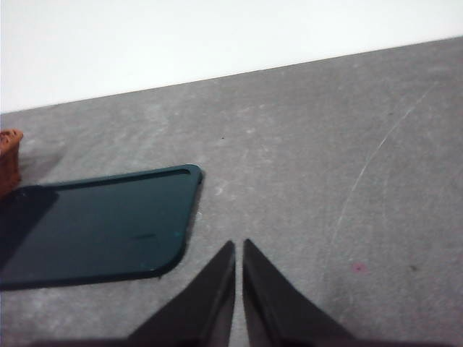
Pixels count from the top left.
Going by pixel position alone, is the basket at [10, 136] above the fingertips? Yes.
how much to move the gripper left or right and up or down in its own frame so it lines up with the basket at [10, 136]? To line the gripper up with the basket at [10, 136] in its own frame, it should move 30.6 cm to the left and 4.3 cm down.
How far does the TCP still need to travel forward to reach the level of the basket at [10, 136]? 32.5 cm ahead.
